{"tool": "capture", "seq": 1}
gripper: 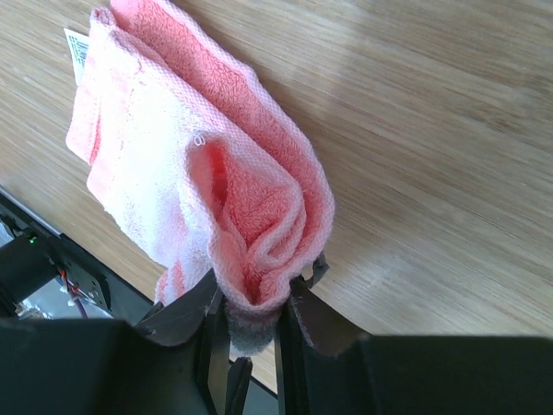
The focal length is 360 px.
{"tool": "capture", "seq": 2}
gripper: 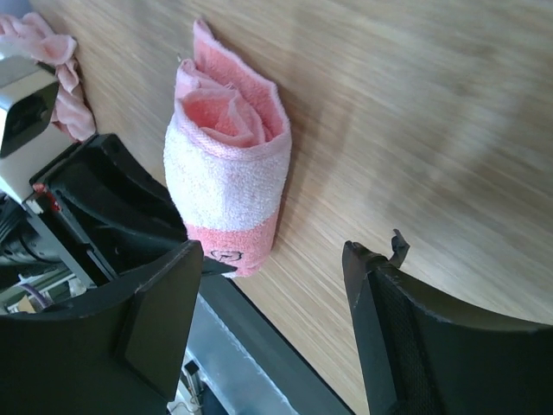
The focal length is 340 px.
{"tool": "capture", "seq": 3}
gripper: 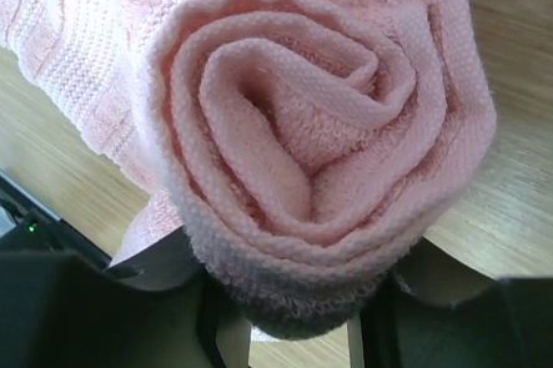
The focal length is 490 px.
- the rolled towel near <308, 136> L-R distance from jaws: 3 mm to the right
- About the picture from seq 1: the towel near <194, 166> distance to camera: 129 mm
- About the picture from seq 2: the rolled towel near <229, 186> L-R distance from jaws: 22 mm to the left
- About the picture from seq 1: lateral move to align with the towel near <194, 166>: 21 mm to the left
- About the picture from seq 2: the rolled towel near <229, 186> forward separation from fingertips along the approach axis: 34 mm
